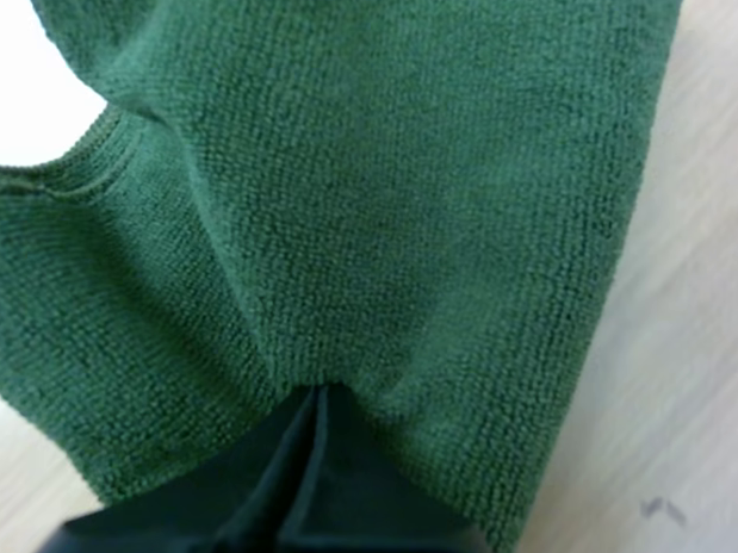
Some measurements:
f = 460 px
What's the depth to the spot at (472,302) in mm?
Answer:
Approx. 100 mm
Which one is more in the foreground, the spot at (74,50) or the spot at (599,534)?
Answer:
The spot at (599,534)
What distance separates the spot at (169,418) from the camera in mm?
Answer:
Approx. 99 mm
In this photo, does the spot at (661,55) lie less than 200 mm from the point the shot was taken from? Reply YES or NO.
Answer:
YES
Between the spot at (674,466) and the spot at (472,302), how far is it in mm?
Answer:
Approx. 57 mm
The spot at (302,22) is how far from the camera in mm?
Answer:
Approx. 101 mm
